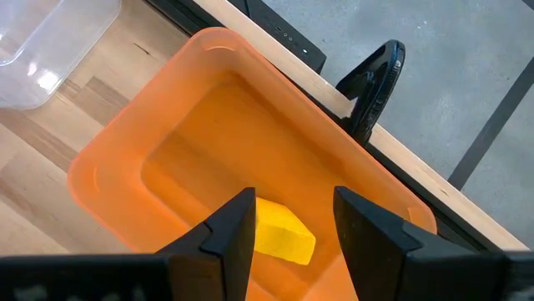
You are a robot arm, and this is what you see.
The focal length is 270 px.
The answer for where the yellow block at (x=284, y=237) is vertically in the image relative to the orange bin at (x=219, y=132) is down.
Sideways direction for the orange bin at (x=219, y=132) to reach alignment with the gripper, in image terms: right.
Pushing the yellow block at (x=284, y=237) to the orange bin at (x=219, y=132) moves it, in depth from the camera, farther
